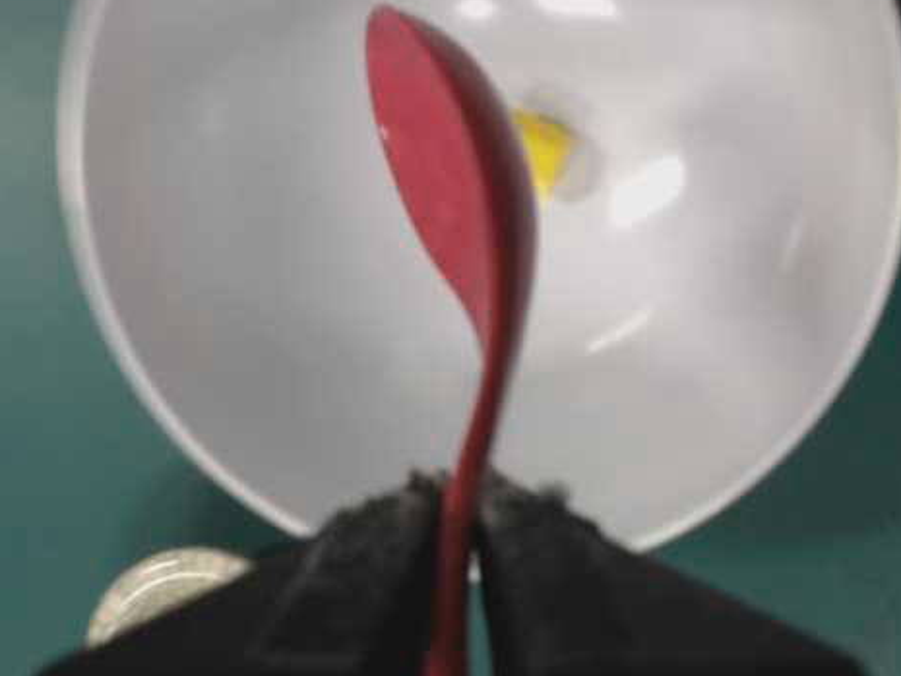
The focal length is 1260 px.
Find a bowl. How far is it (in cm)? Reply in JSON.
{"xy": [185, 260], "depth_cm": 26.0}
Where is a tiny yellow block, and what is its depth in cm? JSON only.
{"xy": [545, 148], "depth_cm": 26.9}
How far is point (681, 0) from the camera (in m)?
0.257
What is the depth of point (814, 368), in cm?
22.5
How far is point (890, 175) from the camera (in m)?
0.214
